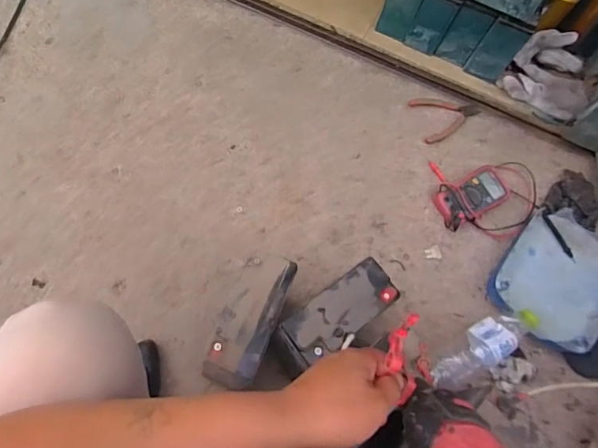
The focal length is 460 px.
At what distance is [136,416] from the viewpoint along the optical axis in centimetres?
29.3

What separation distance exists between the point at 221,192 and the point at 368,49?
497 millimetres

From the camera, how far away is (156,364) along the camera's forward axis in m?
0.738

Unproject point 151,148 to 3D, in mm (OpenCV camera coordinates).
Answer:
(-309, -159, 909)

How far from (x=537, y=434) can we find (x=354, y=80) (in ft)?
2.338

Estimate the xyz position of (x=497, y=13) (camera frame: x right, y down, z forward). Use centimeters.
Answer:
(40.2, -43.6, 93.6)

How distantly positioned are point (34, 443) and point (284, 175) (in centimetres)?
72.5

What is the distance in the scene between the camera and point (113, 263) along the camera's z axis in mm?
820

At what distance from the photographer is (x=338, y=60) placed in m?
1.034

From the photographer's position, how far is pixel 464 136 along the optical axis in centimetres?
101.1

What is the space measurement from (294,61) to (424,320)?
60.4 cm

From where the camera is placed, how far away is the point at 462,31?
1.005 m

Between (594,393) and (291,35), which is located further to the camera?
(291,35)

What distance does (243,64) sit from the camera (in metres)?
0.990

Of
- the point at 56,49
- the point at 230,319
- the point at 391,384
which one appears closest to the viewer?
the point at 391,384

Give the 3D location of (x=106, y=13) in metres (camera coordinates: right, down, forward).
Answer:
(-0.460, -0.503, 0.992)

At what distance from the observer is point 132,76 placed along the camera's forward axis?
0.960 meters

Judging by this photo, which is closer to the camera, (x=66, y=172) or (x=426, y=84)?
(x=66, y=172)

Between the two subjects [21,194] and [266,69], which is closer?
[21,194]

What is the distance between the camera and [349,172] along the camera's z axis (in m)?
0.952

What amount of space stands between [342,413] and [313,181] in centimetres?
61.8

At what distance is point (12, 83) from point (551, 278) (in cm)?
117.0

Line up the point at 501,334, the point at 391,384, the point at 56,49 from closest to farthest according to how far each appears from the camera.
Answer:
the point at 391,384
the point at 501,334
the point at 56,49
